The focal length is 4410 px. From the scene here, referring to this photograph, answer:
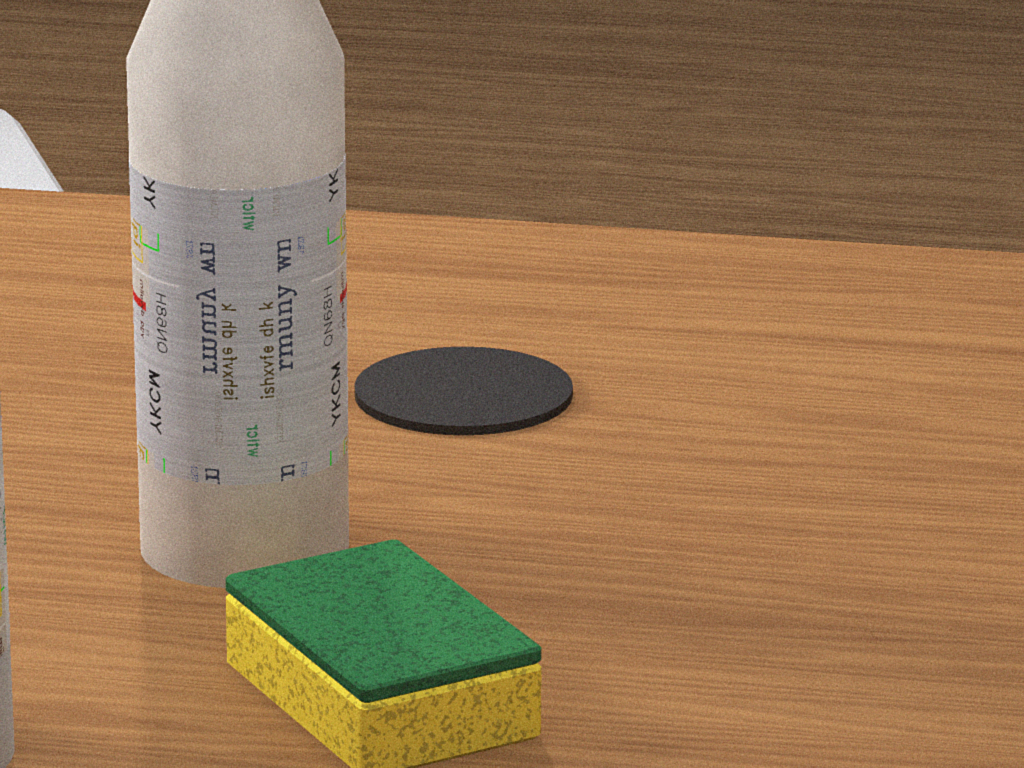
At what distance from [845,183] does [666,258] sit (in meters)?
2.28

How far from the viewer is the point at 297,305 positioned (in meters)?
1.54

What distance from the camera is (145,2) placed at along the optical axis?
15.482 ft

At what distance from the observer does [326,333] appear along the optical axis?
5.105ft

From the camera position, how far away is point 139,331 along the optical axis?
1562mm

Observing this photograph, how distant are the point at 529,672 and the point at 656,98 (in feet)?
9.81

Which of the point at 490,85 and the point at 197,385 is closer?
the point at 197,385

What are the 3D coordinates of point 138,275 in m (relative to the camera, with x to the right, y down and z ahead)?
(-0.132, -0.038, 1.554)

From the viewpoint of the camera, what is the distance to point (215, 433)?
1552 millimetres

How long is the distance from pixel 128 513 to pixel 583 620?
0.631 ft

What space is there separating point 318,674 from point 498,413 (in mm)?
294

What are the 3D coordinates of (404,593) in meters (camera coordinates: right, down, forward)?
(-0.036, 0.071, 1.487)

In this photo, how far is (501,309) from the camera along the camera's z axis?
6.041ft

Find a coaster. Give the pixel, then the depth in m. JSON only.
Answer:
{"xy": [463, 390], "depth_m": 1.744}

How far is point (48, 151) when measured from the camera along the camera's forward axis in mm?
4245

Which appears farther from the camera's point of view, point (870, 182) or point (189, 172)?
point (870, 182)

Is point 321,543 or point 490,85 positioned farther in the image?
point 490,85

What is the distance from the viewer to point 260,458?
5.104ft
